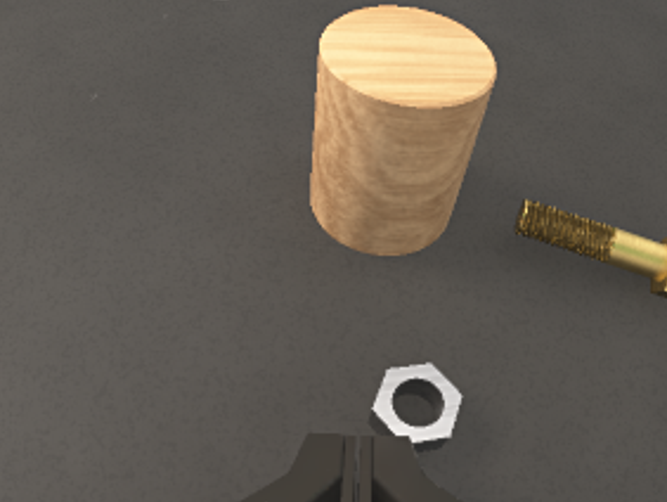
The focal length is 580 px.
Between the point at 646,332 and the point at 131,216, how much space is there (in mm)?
164

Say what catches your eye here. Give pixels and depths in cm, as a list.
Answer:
- bolt (616, 247): 16.0 cm
- nut (429, 391): 13.9 cm
- cylinder (396, 126): 12.9 cm

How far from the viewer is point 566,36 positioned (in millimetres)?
258

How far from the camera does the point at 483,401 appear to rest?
0.472ft

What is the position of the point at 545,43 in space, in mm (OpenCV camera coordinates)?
(101, -99, 251)

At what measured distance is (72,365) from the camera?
14.1 centimetres

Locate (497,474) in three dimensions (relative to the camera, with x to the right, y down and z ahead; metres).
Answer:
(0.040, 0.056, 0.132)

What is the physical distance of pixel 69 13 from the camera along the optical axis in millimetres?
244

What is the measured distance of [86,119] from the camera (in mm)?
198

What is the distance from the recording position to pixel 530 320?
0.159m

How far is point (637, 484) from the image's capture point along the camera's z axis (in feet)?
0.426

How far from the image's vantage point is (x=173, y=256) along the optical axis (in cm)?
16.4

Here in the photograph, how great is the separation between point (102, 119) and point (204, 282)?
0.084 metres
